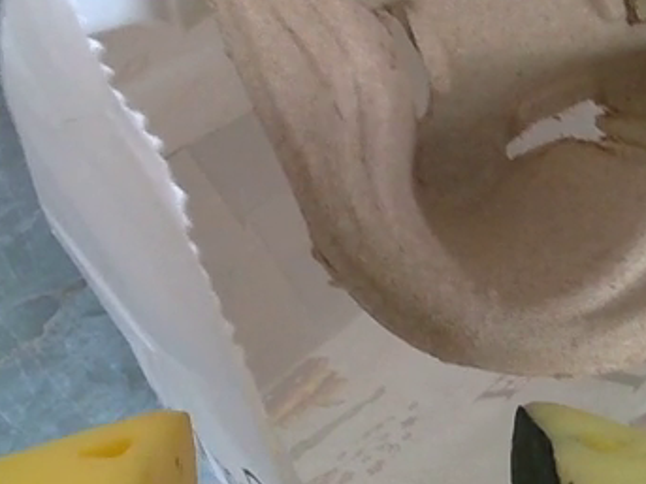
Find the distance between the spot at (466, 0) and the camera. Use a full sentence. In this image, the depth of the spot at (466, 0) is roughly 13.3 cm.
Looking at this photo, is the spot at (2, 289) or the spot at (592, 10) farther from where the picture was taken? Use a full sentence. Between the spot at (2, 289) and the spot at (592, 10), the more distant from the lens is the spot at (2, 289).
Estimate how far from the lens the spot at (31, 189) is. Use a full sentence. Along the camera's viewing axis, the spot at (31, 189) is 31.6 cm out.
Measure the straight-line distance from the spot at (2, 289) to the spot at (592, 10). Reply in plain English. Straight-line distance, the spot at (2, 289) to the spot at (592, 10): 26.1 cm.
Tell me the distance between the camera and the spot at (611, 16). Use a full sentence. The range from the camera to the spot at (611, 16) is 13.4 cm.
